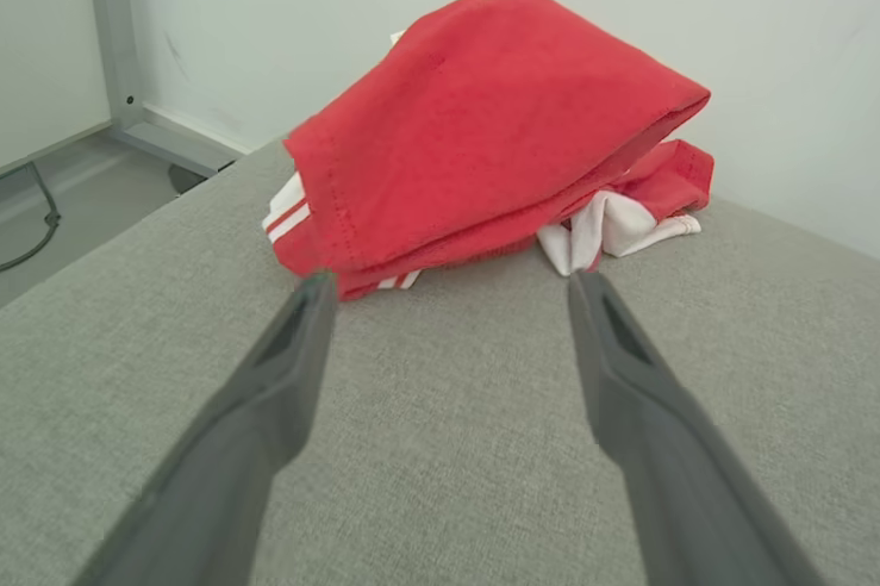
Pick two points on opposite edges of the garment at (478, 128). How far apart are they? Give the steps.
True size ≈ 11.8 cm
Opposite edges: (447, 4), (509, 251)
Size in pixels = √((509 - 447)² + (251 - 4)²) = 255 px
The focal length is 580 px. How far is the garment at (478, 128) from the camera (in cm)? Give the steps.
Depth = focal length · true size / size in pixels = 580 · 11.8 / 255 = 26.8 cm
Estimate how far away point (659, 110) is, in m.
0.261
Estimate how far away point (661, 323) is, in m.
0.298
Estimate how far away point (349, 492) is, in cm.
21.4
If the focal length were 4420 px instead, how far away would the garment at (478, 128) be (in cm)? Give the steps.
Depth = focal length · true size / size in pixels = 4420 · 11.8 / 255 = 204.5 cm
